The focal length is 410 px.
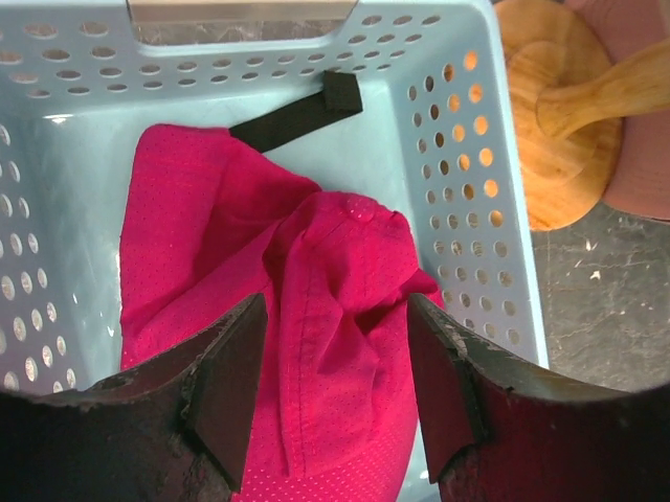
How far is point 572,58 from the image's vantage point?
0.887 ft

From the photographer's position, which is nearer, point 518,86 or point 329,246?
point 329,246

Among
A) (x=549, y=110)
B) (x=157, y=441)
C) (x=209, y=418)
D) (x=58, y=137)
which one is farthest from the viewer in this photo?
(x=549, y=110)

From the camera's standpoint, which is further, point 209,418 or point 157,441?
point 209,418

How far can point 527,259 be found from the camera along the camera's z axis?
0.608 ft

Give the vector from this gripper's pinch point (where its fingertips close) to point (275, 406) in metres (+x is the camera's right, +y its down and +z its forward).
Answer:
(-0.027, 0.050, 0.032)

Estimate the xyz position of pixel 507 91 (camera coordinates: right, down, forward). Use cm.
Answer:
(7.2, -6.9, 17.7)

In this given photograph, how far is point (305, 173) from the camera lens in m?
0.229

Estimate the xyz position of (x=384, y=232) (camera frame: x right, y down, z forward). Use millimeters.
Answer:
(21, -9, 202)

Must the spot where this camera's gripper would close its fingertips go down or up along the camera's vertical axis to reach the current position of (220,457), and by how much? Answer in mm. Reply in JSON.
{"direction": "down", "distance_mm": 28}

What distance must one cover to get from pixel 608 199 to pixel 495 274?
0.152 meters

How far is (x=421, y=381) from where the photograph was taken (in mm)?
124

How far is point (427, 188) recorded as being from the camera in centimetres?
23.4

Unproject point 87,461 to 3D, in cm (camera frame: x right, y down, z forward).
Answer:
(-3.1, 2.6, 5.0)

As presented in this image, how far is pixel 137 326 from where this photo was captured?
18.6 centimetres

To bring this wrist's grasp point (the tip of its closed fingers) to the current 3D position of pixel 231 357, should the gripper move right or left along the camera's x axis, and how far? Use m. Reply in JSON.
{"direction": "left", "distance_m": 0.025}

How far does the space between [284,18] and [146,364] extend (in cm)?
13.2

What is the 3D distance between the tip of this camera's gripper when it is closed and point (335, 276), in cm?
4.4

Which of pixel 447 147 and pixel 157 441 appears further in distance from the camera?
pixel 447 147

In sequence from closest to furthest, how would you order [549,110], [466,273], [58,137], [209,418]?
[209,418] < [58,137] < [466,273] < [549,110]

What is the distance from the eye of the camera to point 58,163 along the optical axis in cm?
18.5

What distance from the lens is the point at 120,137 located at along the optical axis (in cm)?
19.6

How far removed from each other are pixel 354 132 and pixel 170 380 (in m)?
0.191

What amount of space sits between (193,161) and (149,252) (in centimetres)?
4.6

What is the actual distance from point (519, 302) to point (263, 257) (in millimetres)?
122

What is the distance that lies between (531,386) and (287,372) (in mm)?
124

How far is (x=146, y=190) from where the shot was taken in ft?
0.595
